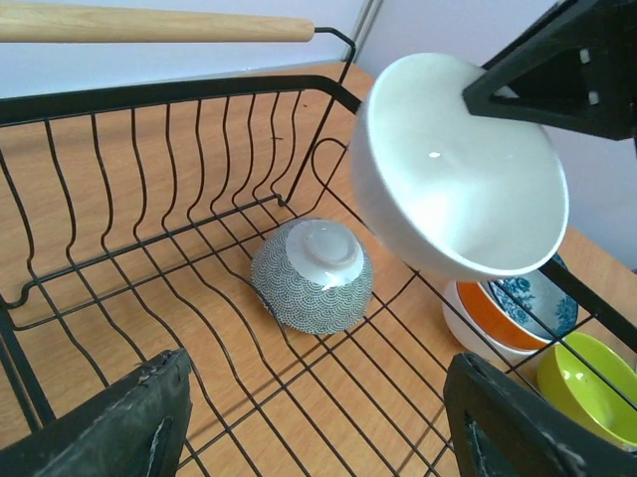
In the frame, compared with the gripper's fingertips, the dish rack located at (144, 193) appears higher.
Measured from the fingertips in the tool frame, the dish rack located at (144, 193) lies 161 mm left, 48 mm down and 262 mm forward.
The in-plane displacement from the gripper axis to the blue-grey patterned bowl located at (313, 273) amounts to 6 mm left and 95 mm down.
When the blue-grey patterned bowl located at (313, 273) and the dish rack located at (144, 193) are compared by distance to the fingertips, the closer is the blue-grey patterned bowl.
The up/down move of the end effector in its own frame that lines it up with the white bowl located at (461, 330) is 178 mm down.
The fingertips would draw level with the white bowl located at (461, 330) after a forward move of 233 mm.
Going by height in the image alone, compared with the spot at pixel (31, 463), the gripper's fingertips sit higher.
